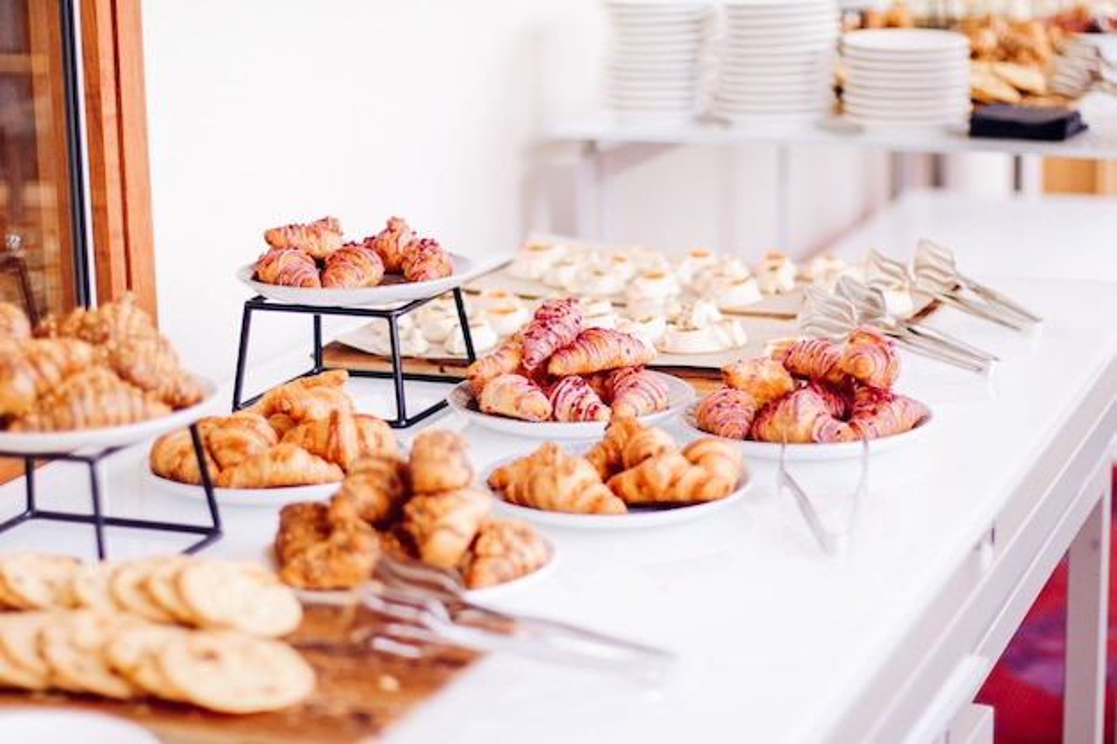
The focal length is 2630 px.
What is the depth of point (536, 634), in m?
1.90
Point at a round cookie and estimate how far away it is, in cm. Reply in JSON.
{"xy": [236, 671], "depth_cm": 184.4}
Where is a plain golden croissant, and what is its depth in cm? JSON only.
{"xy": [90, 404], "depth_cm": 203.8}
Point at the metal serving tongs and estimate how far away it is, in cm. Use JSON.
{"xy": [486, 627], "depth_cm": 192.1}
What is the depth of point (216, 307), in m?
3.11
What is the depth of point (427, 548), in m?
2.04
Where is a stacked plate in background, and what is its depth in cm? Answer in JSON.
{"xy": [905, 77], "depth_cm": 418.0}
